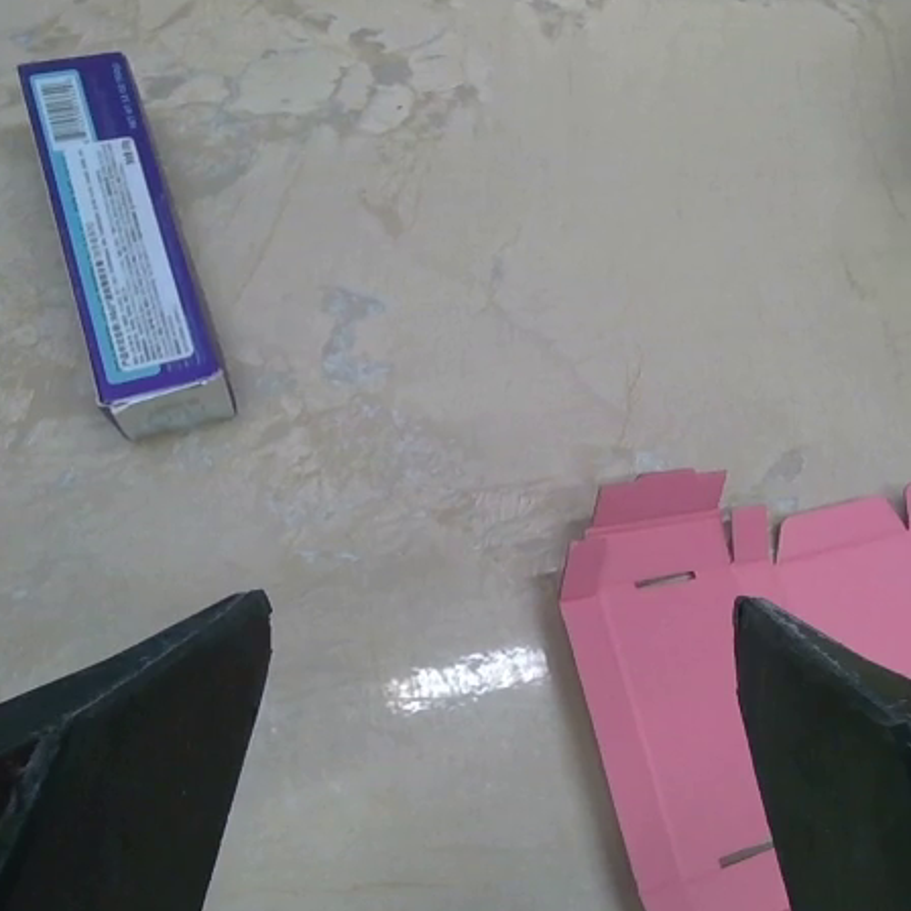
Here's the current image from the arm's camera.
### Does the purple carton near x=155, y=356 need to be pushed right or left to be horizontally centred in the photo?
right

### Quick one: the purple carton near x=155, y=356 wider than 28 millimeters? (yes/no)
yes

